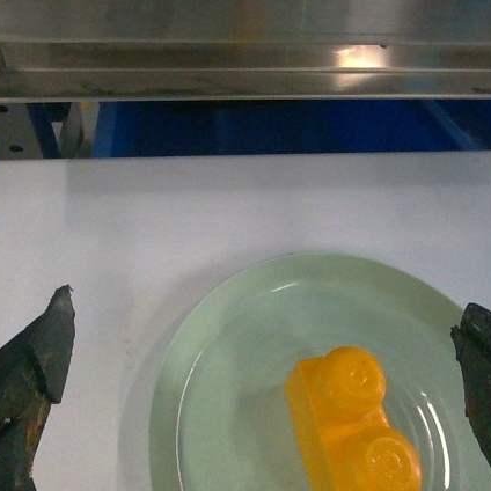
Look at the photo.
The lateral move that lines the hand up with the orange-yellow block is 4.0 cm to the right.
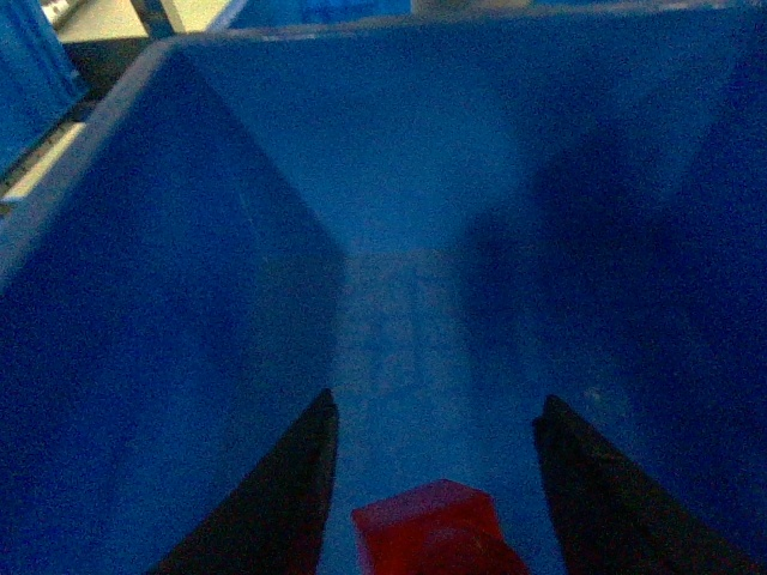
The lateral move that lines the hand up with the large blue bin at (453, 222) is 4.0 cm to the right.
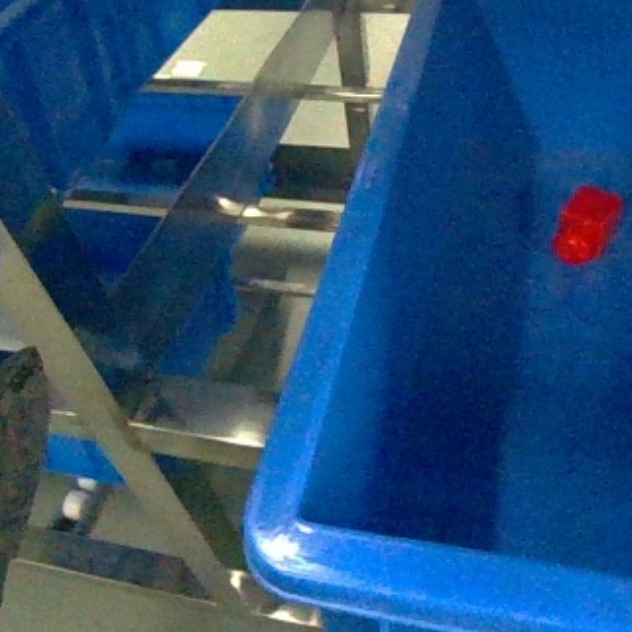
The lateral move that lines the hand up with the large blue bin at (485, 481) is 9.4 cm to the right.
